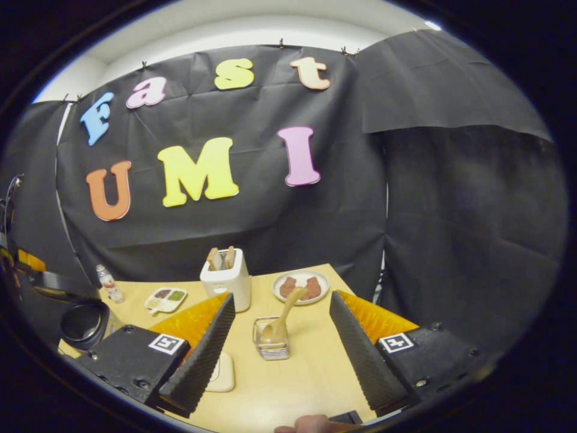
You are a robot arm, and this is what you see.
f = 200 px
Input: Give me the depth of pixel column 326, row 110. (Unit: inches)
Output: Around 33.0 in.
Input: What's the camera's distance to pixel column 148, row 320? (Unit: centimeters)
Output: Approximately 44.3 cm.
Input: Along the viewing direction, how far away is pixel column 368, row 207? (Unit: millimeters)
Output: Depth: 949 mm.
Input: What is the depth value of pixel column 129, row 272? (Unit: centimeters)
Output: Estimated at 72.3 cm.
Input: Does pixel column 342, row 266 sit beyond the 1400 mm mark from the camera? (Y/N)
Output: N.
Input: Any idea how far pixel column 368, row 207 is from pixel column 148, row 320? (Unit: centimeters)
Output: Somewhere around 113.6 cm.
